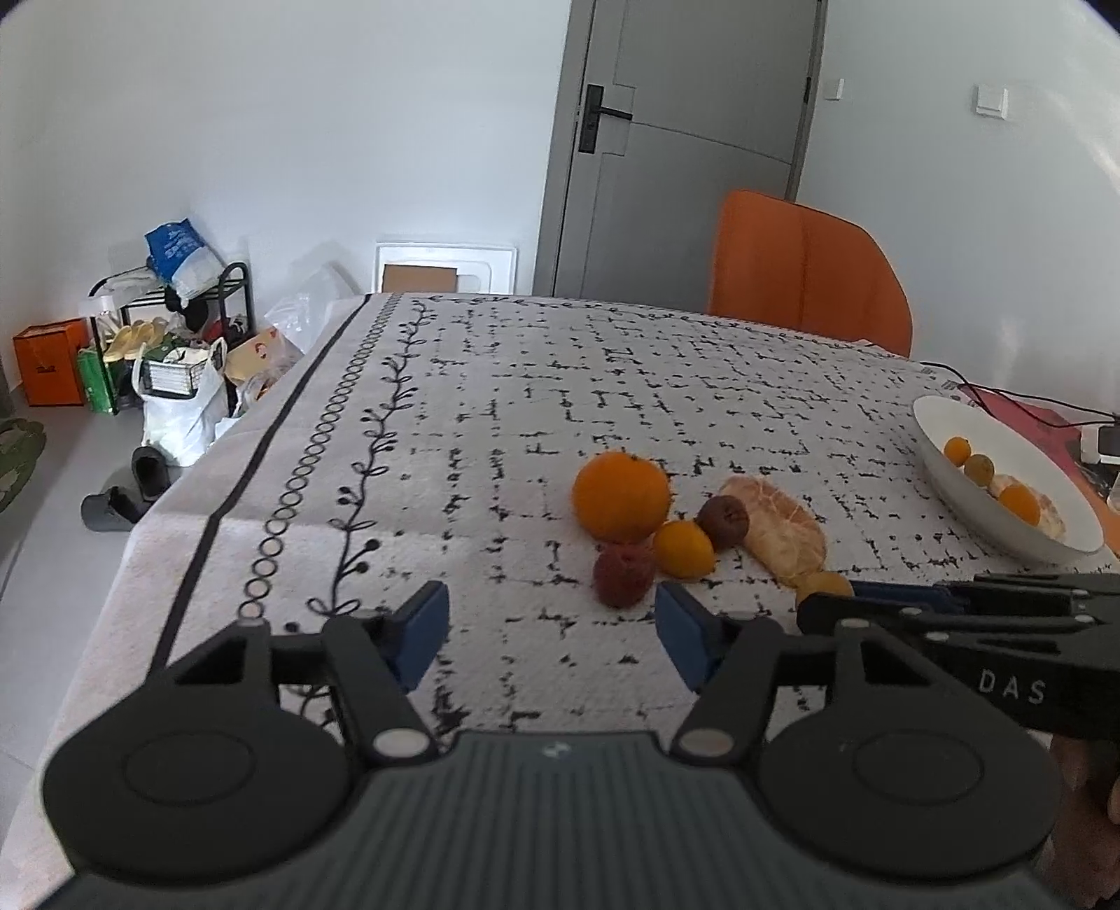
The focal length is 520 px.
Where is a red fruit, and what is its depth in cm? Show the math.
Position in the image: (624, 567)
Edges: (624, 544), (624, 608)
Span in pixels = 608 − 544 = 64 px
Physical span ≈ 2.5 cm
Depth = focal length × physical span ÷ span in pixels = 520 × 2.5 ÷ 64 = 20.3 cm
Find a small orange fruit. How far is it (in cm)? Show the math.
Position in the image: (620, 494)
Edges: (574, 482), (667, 516)
Span in pixels = √((667 − 574)² + (516 − 482)²) = 99 px
Physical span ≈ 4.3 cm
Depth = focal length × physical span ÷ span in pixels = 520 × 4.3 ÷ 99 = 22.6 cm
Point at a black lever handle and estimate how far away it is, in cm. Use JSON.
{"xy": [593, 102], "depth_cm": 134.9}
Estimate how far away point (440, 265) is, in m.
1.60
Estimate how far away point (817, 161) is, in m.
1.41
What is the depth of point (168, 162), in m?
1.20
